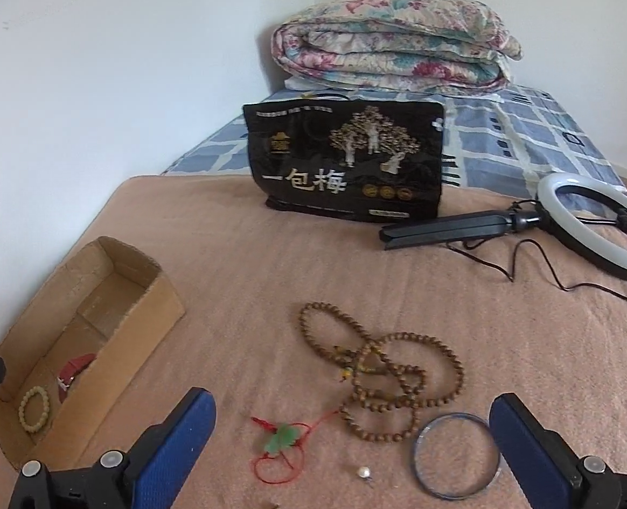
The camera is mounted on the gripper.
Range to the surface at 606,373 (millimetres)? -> about 203 millimeters
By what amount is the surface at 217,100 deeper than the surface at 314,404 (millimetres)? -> about 574 millimeters
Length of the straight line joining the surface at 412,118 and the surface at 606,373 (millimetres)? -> about 319 millimeters
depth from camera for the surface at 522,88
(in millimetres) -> about 1027 millimeters
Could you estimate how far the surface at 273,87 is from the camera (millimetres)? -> about 1055 millimeters
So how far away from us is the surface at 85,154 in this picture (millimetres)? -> about 490 millimeters
